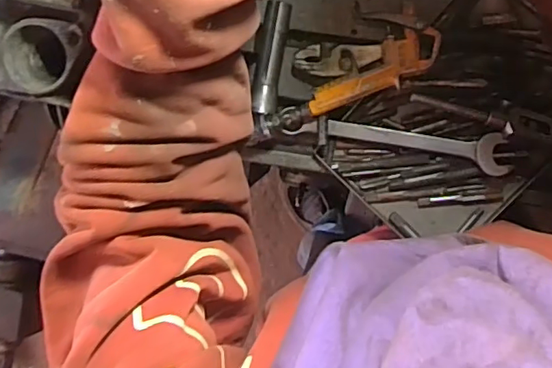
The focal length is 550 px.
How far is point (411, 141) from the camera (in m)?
0.491
